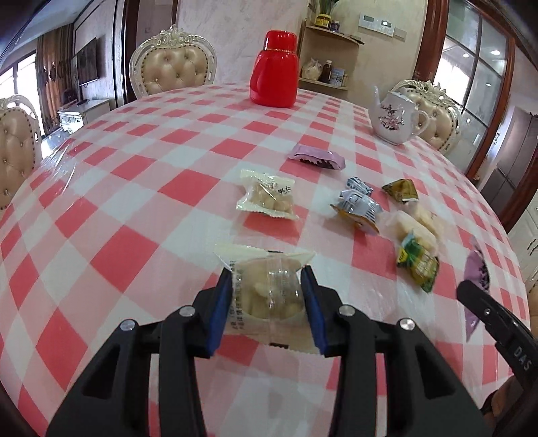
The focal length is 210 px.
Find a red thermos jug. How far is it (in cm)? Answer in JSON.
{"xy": [274, 69], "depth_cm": 43.7}
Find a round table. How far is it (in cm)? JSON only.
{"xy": [101, 202], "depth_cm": 19.1}
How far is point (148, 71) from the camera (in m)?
0.747
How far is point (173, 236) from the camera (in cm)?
17.7
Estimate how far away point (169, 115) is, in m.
0.407
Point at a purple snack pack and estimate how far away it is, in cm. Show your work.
Position in the image: (318, 158)
Edges: (290, 151), (345, 164)
Size in pixels = sqrt((345 - 290)**2 + (164 - 151)**2) = 57 px
Actual size ~ 8.5 cm
Depth = focal length * actual size / size in pixels = 210 * 8.5 / 57 = 31.3 cm
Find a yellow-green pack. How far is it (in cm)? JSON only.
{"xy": [402, 190], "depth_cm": 24.9}
